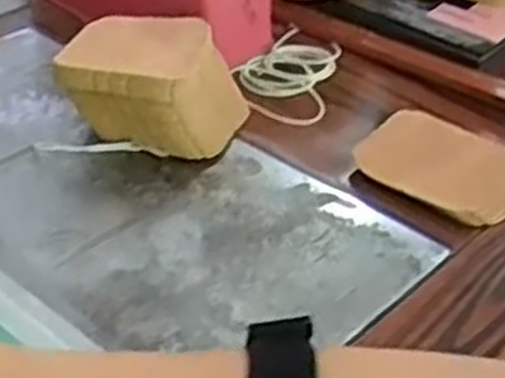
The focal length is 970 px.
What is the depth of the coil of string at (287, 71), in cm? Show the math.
Opposite edges: (233, 70), (326, 109)
Real size ≈ 6.7 cm
Size in the image = √((326 - 233)² + (109 - 70)²) = 101 px
Depth = focal length × real size / size in the image = 970 × 6.7 / 101 = 64.3 cm
